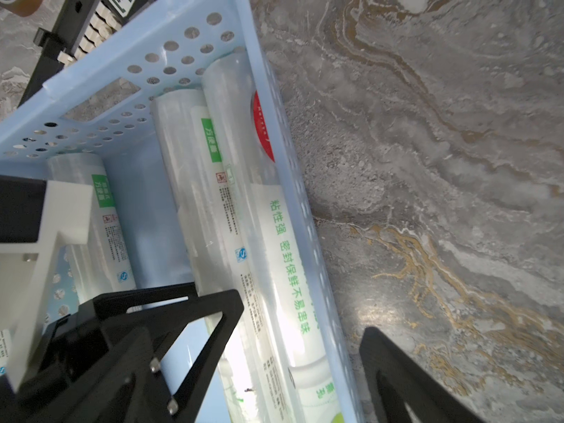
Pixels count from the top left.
<question>Should you shift left or right to be lined up with the light blue basket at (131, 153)?</question>
<answer>Looks like left.</answer>
<question>How far should I advance the hand so its fingertips are level with the light blue basket, in centimeters?</question>
<answer>17.7 cm forward.</answer>
<question>Along the hand's up/down axis, how far is the light blue basket from the gripper's pointing line, in centimeters?</question>
<answer>2.6 cm up in the tool frame.</answer>
<question>How far off are the gripper fingertips from the green label at (105, 197), in centimeters?</question>
<answer>22.0 cm, roughly.</answer>
